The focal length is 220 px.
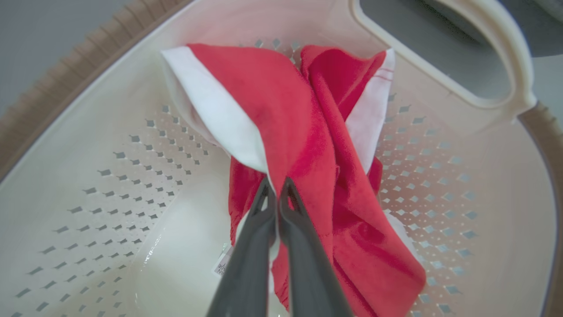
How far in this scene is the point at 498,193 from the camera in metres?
0.127

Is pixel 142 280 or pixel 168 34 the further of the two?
pixel 142 280

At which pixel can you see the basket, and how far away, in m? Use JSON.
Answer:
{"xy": [484, 207], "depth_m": 0.134}

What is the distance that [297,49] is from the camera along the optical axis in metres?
0.157

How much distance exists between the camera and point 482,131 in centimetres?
12.8

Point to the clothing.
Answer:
[307,145]

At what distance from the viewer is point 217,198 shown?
24.2 centimetres

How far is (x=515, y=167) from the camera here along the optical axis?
11.8 cm

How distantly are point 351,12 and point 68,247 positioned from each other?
248mm

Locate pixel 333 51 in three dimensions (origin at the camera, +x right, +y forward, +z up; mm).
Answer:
(35, 142, 78)

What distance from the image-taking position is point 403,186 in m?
0.191

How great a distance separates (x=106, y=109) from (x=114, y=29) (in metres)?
0.045

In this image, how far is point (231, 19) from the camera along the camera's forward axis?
0.135 meters

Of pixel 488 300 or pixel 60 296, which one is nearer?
pixel 488 300

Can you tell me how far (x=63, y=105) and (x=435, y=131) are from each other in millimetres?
221

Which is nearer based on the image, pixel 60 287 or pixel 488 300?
pixel 488 300

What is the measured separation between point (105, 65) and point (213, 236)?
190 millimetres

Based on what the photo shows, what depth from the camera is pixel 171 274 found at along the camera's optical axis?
9.06 inches

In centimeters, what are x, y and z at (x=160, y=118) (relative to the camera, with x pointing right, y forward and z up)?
(-9.2, 16.0, 3.7)
